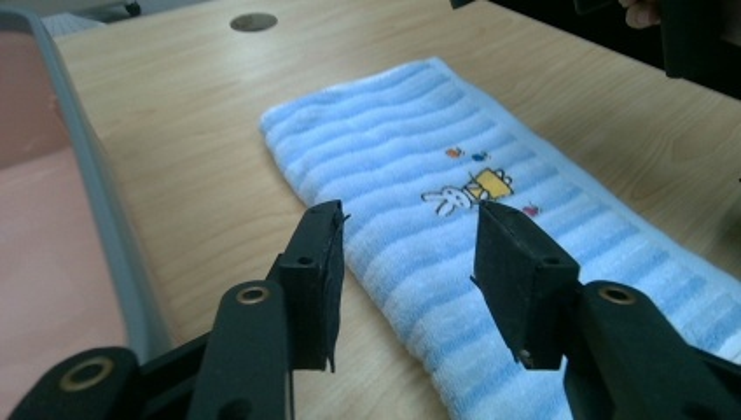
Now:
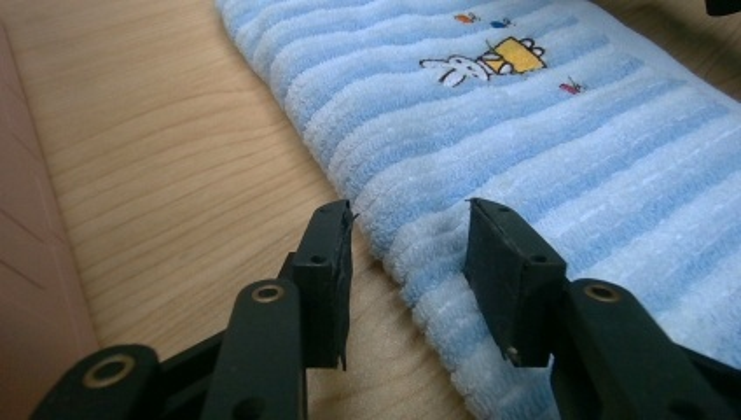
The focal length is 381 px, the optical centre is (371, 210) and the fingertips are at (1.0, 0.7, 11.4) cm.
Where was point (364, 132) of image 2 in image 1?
[387, 254]
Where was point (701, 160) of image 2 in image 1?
[619, 269]
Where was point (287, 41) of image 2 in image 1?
[327, 181]
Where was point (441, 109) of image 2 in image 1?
[438, 233]
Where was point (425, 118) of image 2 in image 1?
[428, 239]
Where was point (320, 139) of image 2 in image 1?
[356, 257]
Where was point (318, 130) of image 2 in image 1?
[354, 251]
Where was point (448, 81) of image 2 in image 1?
[442, 211]
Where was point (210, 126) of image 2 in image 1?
[269, 243]
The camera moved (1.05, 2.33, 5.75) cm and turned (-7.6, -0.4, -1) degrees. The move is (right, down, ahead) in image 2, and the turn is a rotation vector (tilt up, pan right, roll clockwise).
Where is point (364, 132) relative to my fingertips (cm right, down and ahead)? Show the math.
Match in image 1: (387, 254)
Lens distortion: small
Without the rotation = (387, 254) rotated by (7.6, 0.4, 1) degrees = (389, 204)
Parallax in y = 204 - 132 = 72 px
Pixels from centre = 204 - 210 = -6 px
Depth = (focal length * move down - pixels from centre * move ahead) / parallax = (381 * 2.33 - (-6) * 5.75) / 72 = (887.73 - (-34.5)) / 72 = 922.23 / 72 = 12.8 cm
Right of the camera = (x - centre x) * depth / focal length = (364 - 371) * 12.8 / 381 = -0.2 cm
Down from the camera = (y - centre y) * depth / focal length = (132 - 210) * 12.8 / 381 = -2.6 cm
Offset = (right, down, depth) - fingertips = (-0.2, -2.6, 12.8) - (1.0, 0.7, 11.4) = (-1.2, -3.3, 1.4) cm
Between the fingers? no
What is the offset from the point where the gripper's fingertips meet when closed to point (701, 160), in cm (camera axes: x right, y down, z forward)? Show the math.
Match in image 1: (619, 269)
Lens distortion: small
Without the rotation = (619, 269) rotated by (7.6, 0.4, 1) degrees = (619, 222)
Parallax in x = 619 - 701 = -82 px
Pixels from centre = 619 - 371 = 248 px
Depth = (focal length * move right - pixels from centre * move ahead) / parallax = (381 * 1.05 - 248 * 5.75) / (-82) = (400.05 - 1426) / (-82) = -1025.95 / (-82) = 12.5 cm
Right of the camera: about 11.0 cm
Down from the camera: about -1.7 cm
Offset = (right, down, depth) - fingertips = (11.0, -1.7, 12.5) - (1.0, 0.7, 11.4) = (10.0, -2.4, 1.1) cm
Between the fingers? no
